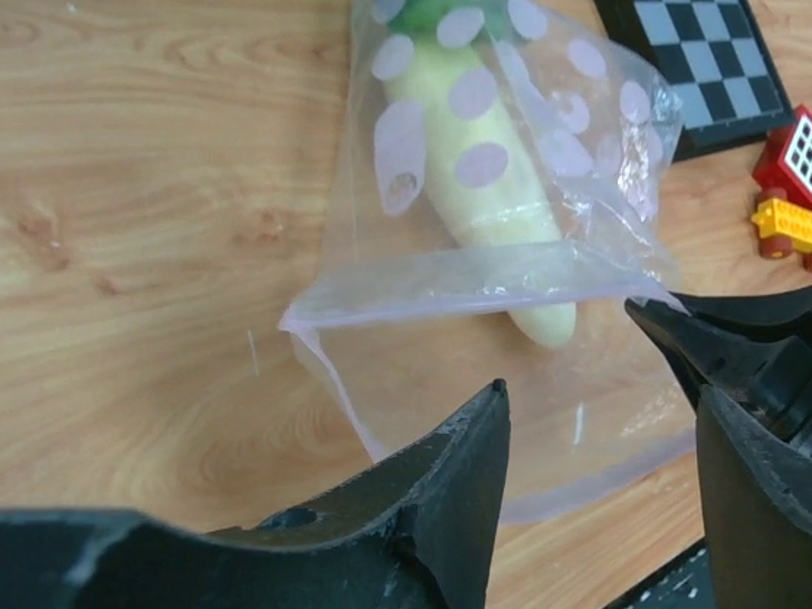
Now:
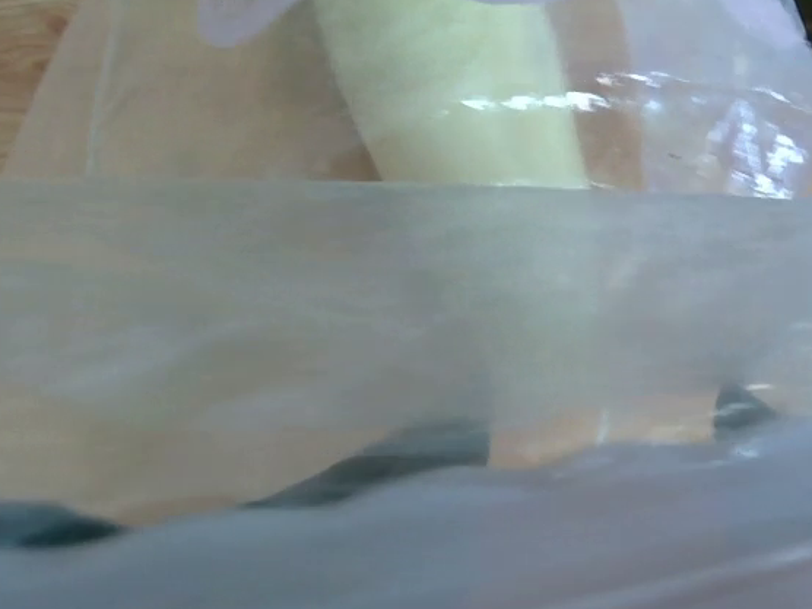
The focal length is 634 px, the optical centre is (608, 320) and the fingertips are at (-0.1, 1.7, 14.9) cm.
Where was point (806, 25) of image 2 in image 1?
[680, 144]
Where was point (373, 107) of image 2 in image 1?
[453, 224]
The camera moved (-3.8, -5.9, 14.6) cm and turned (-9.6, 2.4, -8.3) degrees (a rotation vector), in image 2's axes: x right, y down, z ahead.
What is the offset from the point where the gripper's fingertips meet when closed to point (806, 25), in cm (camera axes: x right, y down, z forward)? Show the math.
Match in image 1: (680, 144)
Lens distortion: small
Without the rotation = (680, 144) rotated by (9.6, -2.4, 8.3) degrees = (691, 36)
Shift in x = 691 - 806 = -115 px
Pixels from centre = 691 - 608 = 83 px
Depth = (focal length * move right - pixels from centre * move ahead) / shift = (634 * (-3.8) - 83 * 14.6) / (-115) = (-2409.2 - 1211.8) / (-115) = -3621 / (-115) = 31.5 cm
Right of the camera: about 9.9 cm
Down from the camera: about -14.8 cm
Offset = (right, down, depth) - fingertips = (9.9, -14.8, 31.5) - (-0.1, 1.7, 14.9) = (10.0, -16.5, 16.6) cm
Between the fingers? no
